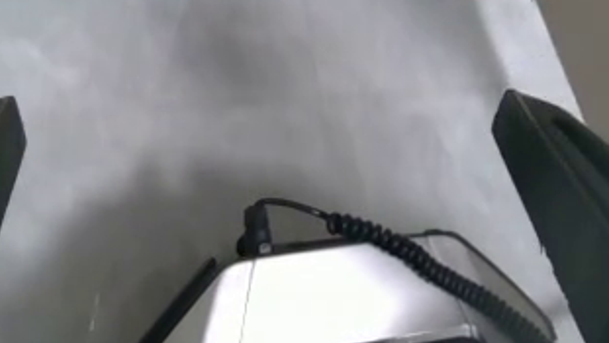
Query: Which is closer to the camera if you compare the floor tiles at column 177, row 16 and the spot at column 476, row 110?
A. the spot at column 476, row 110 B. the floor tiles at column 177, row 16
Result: B
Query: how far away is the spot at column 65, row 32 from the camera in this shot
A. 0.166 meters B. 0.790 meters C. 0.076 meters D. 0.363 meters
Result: B
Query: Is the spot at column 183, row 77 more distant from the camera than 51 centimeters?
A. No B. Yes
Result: B
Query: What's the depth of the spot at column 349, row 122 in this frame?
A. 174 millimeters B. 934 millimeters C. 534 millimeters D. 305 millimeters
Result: B
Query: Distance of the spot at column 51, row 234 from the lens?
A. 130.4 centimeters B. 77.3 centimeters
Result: B
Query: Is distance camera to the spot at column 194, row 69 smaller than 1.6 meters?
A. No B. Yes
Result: B
